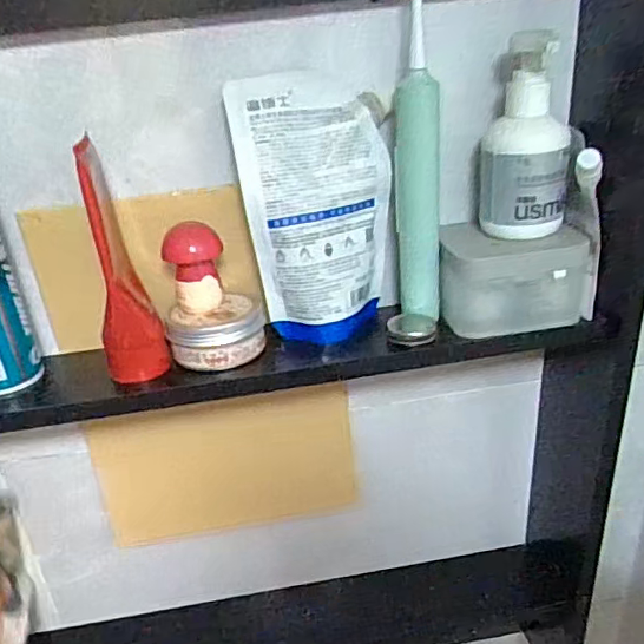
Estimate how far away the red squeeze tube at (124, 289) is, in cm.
42.8
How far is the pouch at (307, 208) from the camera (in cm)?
44.8
